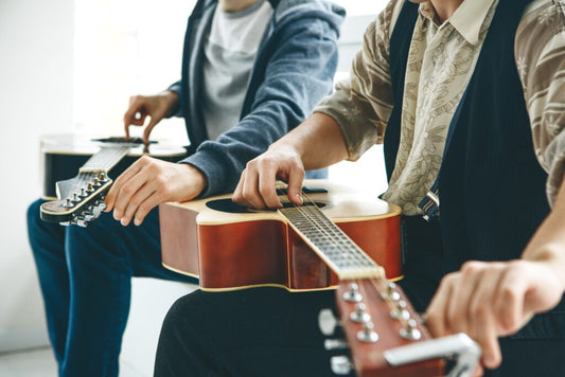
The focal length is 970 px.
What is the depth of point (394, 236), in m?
1.812
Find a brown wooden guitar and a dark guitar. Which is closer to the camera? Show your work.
Brown wooden guitar: at (278, 239), depth ≈ 180.9 cm
Dark guitar: at (90, 173), depth ≈ 213.0 cm
Compare the depths: 180.9 < 213.0
Closer: brown wooden guitar
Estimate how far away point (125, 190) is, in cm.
193.3
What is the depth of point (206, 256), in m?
1.784
